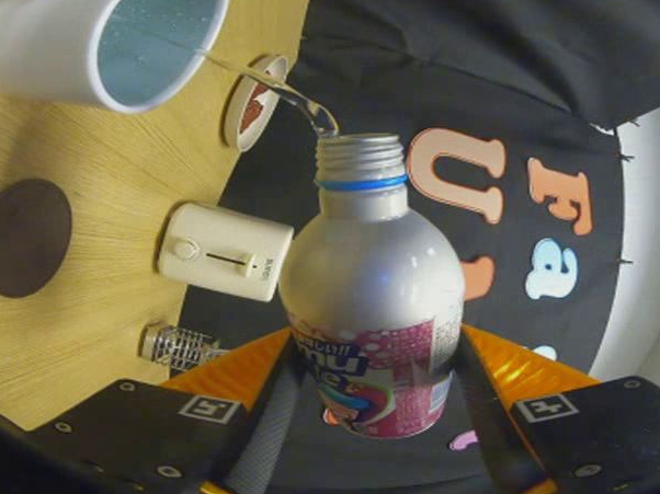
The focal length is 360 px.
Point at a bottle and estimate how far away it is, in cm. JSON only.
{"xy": [373, 270], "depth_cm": 10.3}
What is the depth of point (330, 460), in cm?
68.9
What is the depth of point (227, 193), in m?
0.743
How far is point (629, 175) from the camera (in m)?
1.291
